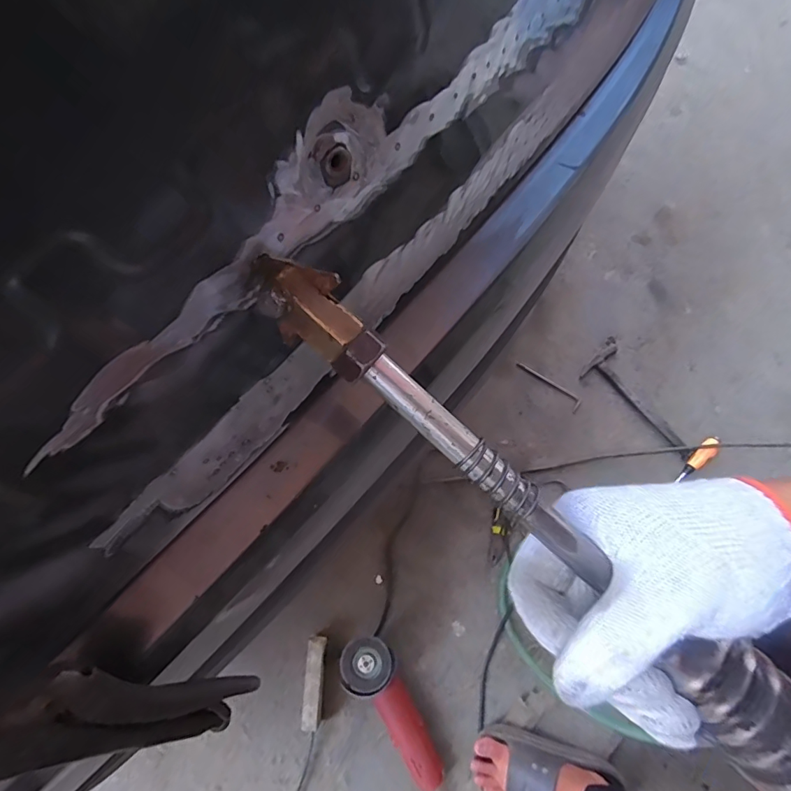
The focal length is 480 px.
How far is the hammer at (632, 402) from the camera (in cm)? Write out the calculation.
Edges: (582, 369), (690, 451)
True span parallel to the image plane ≈ 32.5 cm
Apparent span = √((690 − 582)² + (451 − 369)²) = 136 px
Distance = focal length × true span ÷ apparent span = 480 × 32.5 ÷ 136 = 114.7 cm
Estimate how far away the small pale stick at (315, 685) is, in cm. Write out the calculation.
Edges: (318, 636), (309, 733)
True span parallel to the image plane ≈ 19.6 cm
Apparent span = √((318 − 309)² + (733 − 636)²) = 97 px
Distance = focal length × true span ÷ apparent span = 480 × 19.6 ÷ 97 = 97.0 cm
